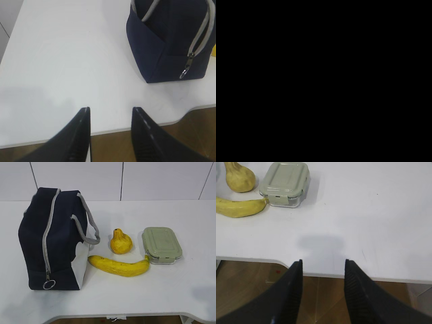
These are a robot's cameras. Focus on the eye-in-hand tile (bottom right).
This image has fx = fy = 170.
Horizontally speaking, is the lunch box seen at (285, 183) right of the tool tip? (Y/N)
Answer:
N
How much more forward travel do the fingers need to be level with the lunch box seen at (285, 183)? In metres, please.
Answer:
0.290
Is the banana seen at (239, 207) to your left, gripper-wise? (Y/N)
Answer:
Y
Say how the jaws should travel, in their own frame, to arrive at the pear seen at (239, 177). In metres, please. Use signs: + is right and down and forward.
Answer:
-0.198, -0.037, 0.338
